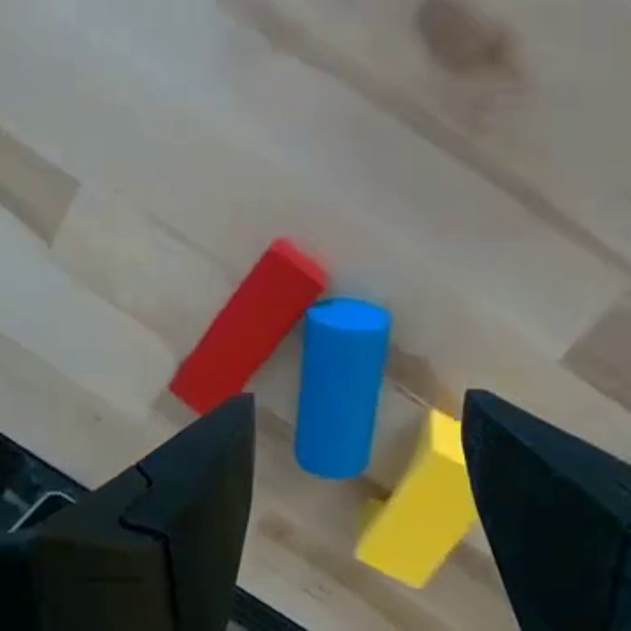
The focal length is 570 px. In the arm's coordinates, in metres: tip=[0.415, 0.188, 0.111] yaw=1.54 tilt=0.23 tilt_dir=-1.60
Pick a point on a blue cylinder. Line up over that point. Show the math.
Blue cylinder: at (347, 323)
Where the gripper would land: (408, 266)
Error right in the image ≈ -0.018 m
Error up in the image ≈ -0.015 m
Image right, in the arm's axes = (cos(yaw), sin(yaw)) = (cos(1.54), sin(1.54)) = (0.031, 1.000)
Image up, in the arm's axes = (-sin(yaw), cos(yaw)) = (-1.000, 0.031)
Move = error right * image right + error up * image up = -0.018 * (0.031, 1.000) + (-0.015) * (-1.000, 0.031) = (0.014, -0.018) m
Target = tip + move = (0.415, 0.188) + (0.014, -0.018) = (0.429, 0.170) m
Length of the move = sqrt(0.014^2 + (-0.018)^2) = 0.023 m
Lined up already (within 0.02 m)? 0.023 >= 0.02, so no
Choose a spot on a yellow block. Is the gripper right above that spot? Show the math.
Yellow block: at (414, 528)
Where the gripper would land: (408, 266)
Error right in the image ≈ 0.011 m
Error up in the image ≈ -0.094 m
Image right, in the arm's axes = (cos(yaw), sin(yaw)) = (cos(1.54), sin(1.54)) = (0.031, 1.000)
Image up, in the arm's axes = (-sin(yaw), cos(yaw)) = (-1.000, 0.031)
Move = error right * image right + error up * image up = 0.011 * (0.031, 1.000) + (-0.094) * (-1.000, 0.031) = (0.094, 0.008) m
Target = tip + move = (0.415, 0.188) + (0.094, 0.008) = (0.509, 0.196) m
Length of the move = sqrt(0.094^2 + 0.008^2) = 0.094 m
Lined up (within 0.02 m)? 0.094 >= 0.02, so no
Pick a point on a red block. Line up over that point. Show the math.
Red block: at (283, 286)
Where the gripper would land: (408, 266)
Error right in the image ≈ -0.043 m
Error up in the image ≈ -0.005 m
Image right, in the arm's axes = (cos(yaw), sin(yaw)) = (cos(1.54), sin(1.54)) = (0.031, 1.000)
Image up, in the arm's axes = (-sin(yaw), cos(yaw)) = (-1.000, 0.031)
Move = error right * image right + error up * image up = -0.043 * (0.031, 1.000) + (-0.005) * (-1.000, 0.031) = (0.004, -0.043) m
Target = tip + move = (0.415, 0.188) + (0.004, -0.043) = (0.419, 0.145) m
Length of the move = sqrt(0.004^2 + (-0.043)^2) = 0.043 m
Lined up already (within 0.02 m)? 0.043 >= 0.02, so no
